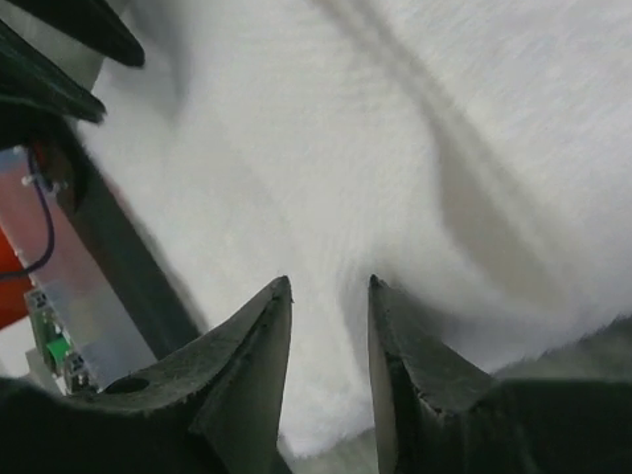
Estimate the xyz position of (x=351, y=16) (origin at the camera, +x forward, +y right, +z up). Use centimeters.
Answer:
(14.6, 1.0, 6.3)

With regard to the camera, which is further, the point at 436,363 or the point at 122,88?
the point at 122,88

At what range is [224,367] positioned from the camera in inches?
3.39

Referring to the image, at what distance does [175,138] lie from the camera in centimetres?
23.2

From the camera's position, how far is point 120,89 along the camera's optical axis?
258 mm

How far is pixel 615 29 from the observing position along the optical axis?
0.105m

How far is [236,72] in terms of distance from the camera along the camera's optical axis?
18.8 centimetres

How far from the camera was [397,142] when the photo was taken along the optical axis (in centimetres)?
14.8

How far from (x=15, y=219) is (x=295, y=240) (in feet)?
2.441

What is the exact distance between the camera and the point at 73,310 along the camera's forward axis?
0.705 m

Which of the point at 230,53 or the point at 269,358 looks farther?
the point at 230,53

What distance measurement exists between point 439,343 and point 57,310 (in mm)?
837

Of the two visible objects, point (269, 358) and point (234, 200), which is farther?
point (234, 200)

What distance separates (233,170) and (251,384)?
13.0 centimetres

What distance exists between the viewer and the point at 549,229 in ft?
0.417

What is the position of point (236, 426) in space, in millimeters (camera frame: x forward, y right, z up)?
(80, -12, -29)

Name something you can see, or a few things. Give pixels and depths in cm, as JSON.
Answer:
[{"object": "cloth", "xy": [549, 85], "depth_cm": 11.8}]

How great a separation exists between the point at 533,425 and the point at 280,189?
0.165 metres
